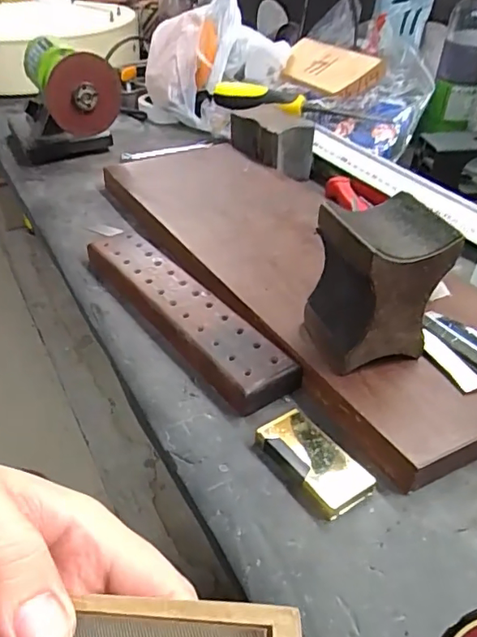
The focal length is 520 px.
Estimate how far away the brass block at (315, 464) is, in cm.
31.3
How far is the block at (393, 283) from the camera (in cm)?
33.1
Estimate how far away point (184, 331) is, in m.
0.414
